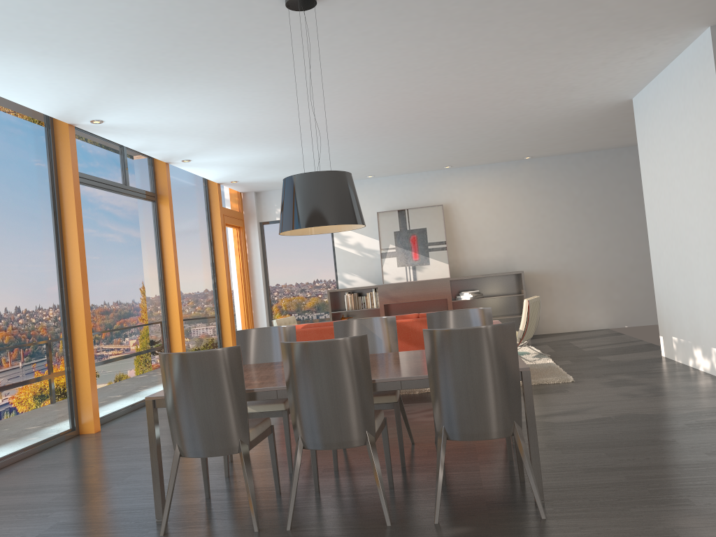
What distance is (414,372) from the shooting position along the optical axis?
11.4 ft

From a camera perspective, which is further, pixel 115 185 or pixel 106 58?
pixel 115 185

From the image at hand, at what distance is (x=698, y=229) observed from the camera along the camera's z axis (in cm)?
604

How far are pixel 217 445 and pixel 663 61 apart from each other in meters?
5.67

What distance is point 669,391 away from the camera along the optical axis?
5.54 metres

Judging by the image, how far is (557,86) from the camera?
6728 millimetres

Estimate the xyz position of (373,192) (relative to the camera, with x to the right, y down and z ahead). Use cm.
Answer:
(29, -131, 1152)

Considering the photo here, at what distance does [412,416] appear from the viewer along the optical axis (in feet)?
18.2

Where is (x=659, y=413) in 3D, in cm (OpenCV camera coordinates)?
(234, 117, 481)

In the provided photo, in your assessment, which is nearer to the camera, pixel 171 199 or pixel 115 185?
pixel 115 185

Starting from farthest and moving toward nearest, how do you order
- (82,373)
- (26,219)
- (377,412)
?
1. (82,373)
2. (26,219)
3. (377,412)

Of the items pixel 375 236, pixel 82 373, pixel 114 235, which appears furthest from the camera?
pixel 375 236

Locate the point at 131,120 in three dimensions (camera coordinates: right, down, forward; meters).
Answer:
(-2.35, -1.48, 6.43)

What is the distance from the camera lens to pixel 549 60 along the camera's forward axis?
584 cm

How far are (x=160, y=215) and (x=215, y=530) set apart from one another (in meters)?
5.92

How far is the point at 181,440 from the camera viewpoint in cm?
338

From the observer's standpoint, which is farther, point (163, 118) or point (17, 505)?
point (163, 118)

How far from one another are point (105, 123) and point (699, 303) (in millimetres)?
6318

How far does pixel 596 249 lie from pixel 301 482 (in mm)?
8507

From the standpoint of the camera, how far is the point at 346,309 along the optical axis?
10898 mm

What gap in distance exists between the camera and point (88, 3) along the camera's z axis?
3875mm

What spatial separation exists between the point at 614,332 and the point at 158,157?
7635 mm

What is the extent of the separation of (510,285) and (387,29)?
709cm
